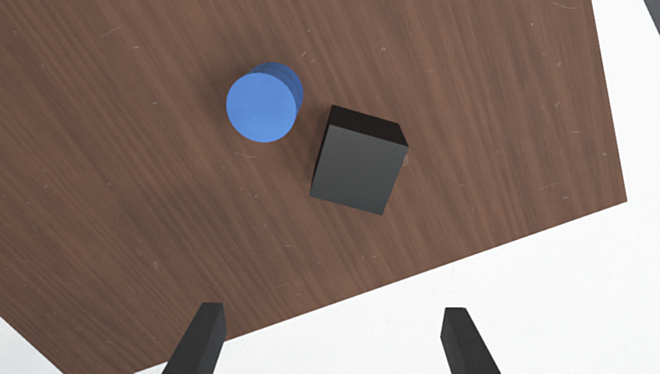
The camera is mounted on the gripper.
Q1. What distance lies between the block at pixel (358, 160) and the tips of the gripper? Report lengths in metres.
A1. Close to 0.109 metres.

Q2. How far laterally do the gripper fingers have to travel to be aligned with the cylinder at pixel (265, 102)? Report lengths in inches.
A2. Something like 1.3 inches to the left.

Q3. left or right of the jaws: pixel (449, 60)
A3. For pixel (449, 60), it's right.

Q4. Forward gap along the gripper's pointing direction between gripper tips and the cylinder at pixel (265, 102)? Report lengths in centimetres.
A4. The cylinder at pixel (265, 102) is 11.3 centimetres ahead.

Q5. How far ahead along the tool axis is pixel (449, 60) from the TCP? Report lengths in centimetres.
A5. Close to 14.7 centimetres.

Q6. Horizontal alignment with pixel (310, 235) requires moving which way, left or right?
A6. From what I can see, left.

